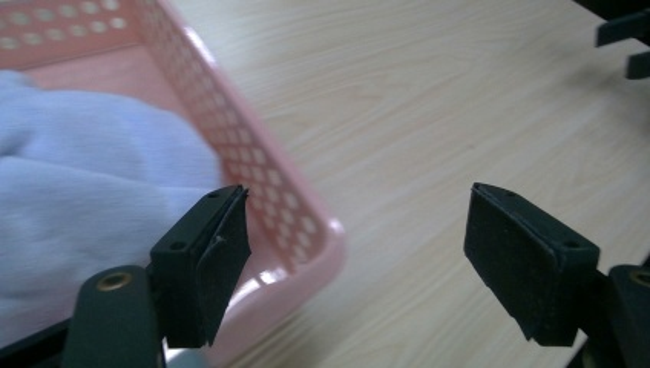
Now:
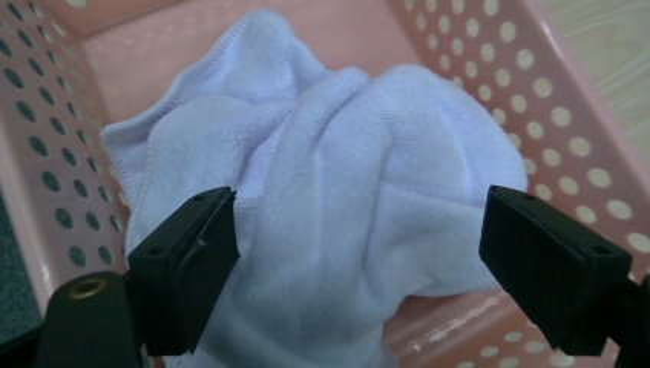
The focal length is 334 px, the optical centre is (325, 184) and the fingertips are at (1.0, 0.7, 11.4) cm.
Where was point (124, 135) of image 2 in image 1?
out of view
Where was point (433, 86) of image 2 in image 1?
[122, 103]
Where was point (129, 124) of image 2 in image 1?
out of view
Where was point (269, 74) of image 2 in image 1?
out of view
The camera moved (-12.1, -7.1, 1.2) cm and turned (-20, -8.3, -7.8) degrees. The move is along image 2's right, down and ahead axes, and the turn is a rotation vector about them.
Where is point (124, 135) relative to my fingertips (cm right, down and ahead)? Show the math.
Match in image 1: out of view, so can't triangulate
Depth ≈ 17.4 cm
Right of the camera = (x − centre x) × depth ÷ focal length = (124 − 325) × 17.4 ÷ 334 = -10.5 cm
Down from the camera = (y − centre y) × depth ÷ focal length = (135 − 184) × 17.4 ÷ 334 = -2.6 cm
Offset = (right, down, depth) − fingertips = (-10.5, -2.6, 17.4) − (1.0, 0.7, 11.4) = (-11.5, -3.3, 6.0) cm
If I closed now, would that point be between the fingertips? no
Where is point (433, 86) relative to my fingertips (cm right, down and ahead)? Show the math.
Match in image 1: (122, 103)
Lens distortion: small
Corrected for the turn = (122, 103) rotated by (20, 8.3, 7.8) degrees = (177, -53)
Disparity in x = 177 − 433 = -256 px
Pixels from centre = 177 − 325 = -148 px
Depth = (focal length × move right − pixels from centre × move ahead) ÷ disparity = (334 × (-12.1) − (-148) × 1.2) ÷ (-256) = (-4041.4 − (-177.6)) ÷ (-256) = -3863.8 ÷ (-256) = 15.1 cm
Right of the camera = (x − centre x) × depth ÷ focal length = (433 − 325) × 15.1 ÷ 334 = 4.9 cm
Down from the camera = (y − centre y) × depth ÷ focal length = (86 − 184) × 15.1 ÷ 334 = -4.4 cm
Offset = (right, down, depth) − fingertips = (4.9, -4.4, 15.1) − (1.0, 0.7, 11.4) = (3.9, -5.1, 3.7) cm
If I closed now, would that point be between the fingertips? no
